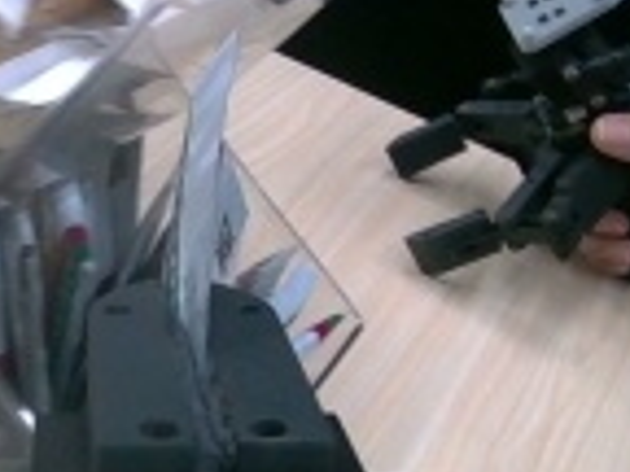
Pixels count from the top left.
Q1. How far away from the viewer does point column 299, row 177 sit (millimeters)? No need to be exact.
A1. 534 mm

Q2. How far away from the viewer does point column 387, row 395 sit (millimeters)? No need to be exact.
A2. 406 mm

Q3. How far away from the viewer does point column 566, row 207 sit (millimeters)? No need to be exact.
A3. 461 mm

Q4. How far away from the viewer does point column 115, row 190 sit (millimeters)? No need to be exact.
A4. 247 mm

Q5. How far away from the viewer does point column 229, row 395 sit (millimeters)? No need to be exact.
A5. 88 mm

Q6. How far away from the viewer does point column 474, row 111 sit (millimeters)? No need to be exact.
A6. 552 mm

